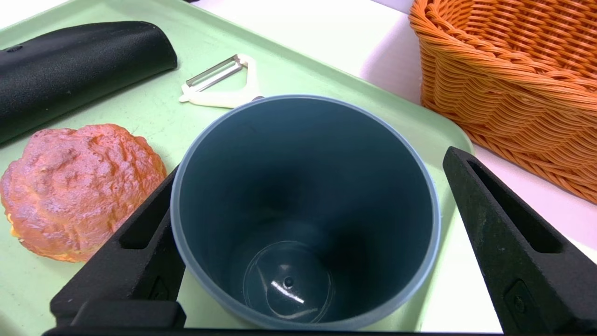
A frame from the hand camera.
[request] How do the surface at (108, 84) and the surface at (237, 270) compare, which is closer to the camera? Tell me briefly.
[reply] The surface at (237, 270), it seems.
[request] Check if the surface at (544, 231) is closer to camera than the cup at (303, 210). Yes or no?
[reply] yes
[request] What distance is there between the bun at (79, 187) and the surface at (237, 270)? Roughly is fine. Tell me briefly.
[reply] My estimate is 8 centimetres.
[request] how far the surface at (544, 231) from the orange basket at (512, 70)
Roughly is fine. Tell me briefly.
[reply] I get 12 centimetres.
